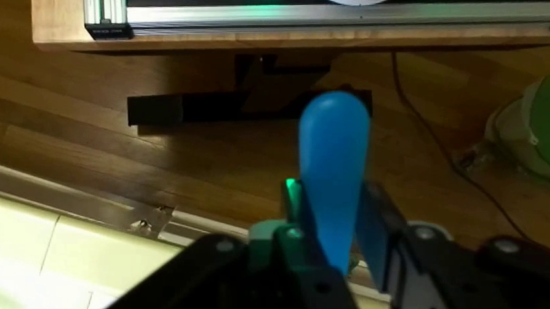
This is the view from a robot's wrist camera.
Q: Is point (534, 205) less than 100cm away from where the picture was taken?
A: no
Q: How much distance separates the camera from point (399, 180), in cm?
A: 140.0cm
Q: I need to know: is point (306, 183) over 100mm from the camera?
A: yes
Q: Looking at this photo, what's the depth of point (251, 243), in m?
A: 0.131m
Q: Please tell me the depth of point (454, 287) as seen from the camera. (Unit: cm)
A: 10.0cm
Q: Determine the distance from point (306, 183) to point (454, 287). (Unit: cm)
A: 7.2cm
